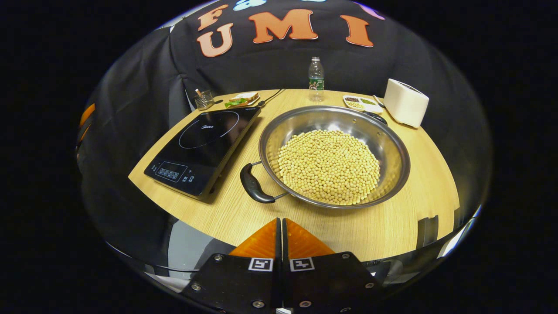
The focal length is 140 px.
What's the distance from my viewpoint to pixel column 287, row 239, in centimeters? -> 10.0 cm
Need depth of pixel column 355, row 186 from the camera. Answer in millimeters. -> 218 mm
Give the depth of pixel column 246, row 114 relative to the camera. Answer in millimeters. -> 398 mm
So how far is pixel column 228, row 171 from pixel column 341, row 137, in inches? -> 11.0 in
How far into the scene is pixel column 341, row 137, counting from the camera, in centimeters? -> 30.7 cm
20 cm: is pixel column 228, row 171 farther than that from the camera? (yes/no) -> Yes
